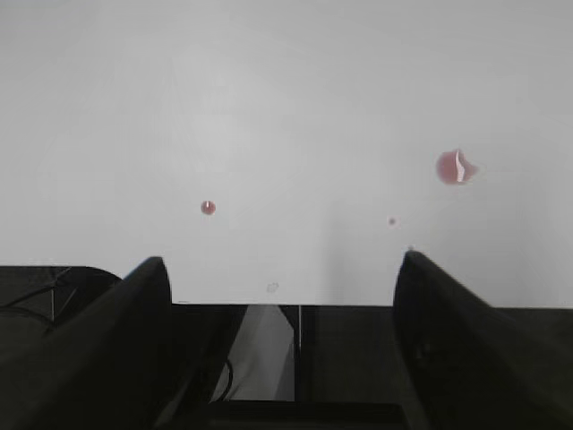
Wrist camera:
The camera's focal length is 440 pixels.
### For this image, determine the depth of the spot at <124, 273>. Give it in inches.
10.9 inches

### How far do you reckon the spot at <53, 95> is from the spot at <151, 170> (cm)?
7.7 centimetres

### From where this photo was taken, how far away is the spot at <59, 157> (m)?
0.275 metres

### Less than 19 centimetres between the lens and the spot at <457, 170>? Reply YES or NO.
NO

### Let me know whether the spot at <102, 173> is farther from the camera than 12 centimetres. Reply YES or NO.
YES

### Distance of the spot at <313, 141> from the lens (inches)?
10.3 inches

